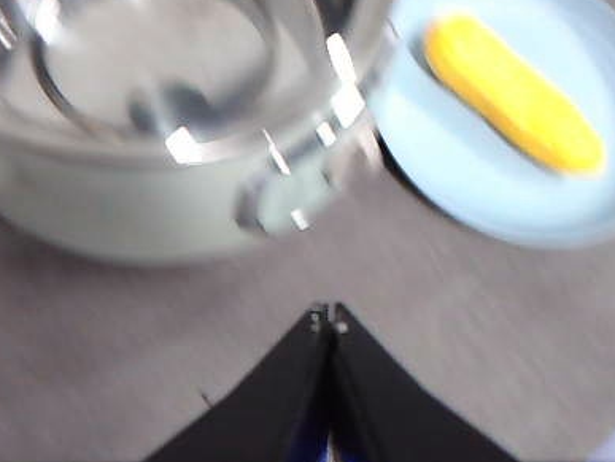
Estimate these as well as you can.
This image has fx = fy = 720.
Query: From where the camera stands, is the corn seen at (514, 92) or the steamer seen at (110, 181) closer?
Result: The steamer
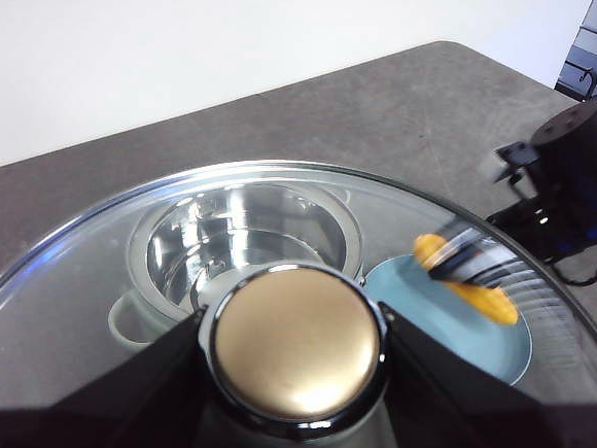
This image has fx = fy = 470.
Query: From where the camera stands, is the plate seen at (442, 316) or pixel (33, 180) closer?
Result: The plate seen at (442, 316)
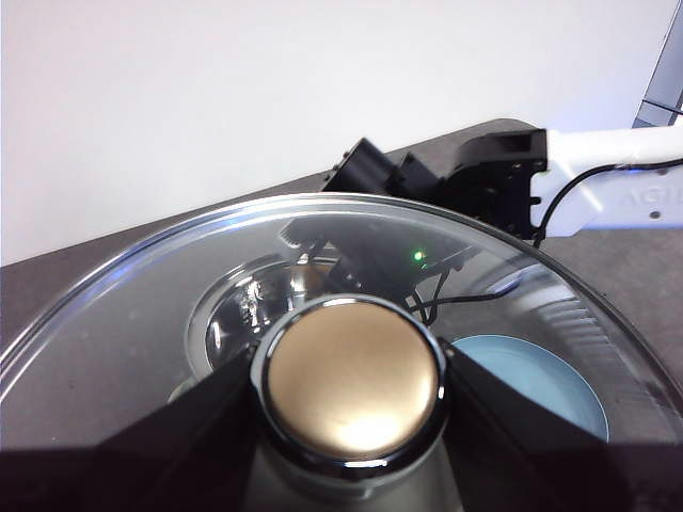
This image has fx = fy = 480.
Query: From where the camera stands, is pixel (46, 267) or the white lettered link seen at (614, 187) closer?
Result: The white lettered link seen at (614, 187)
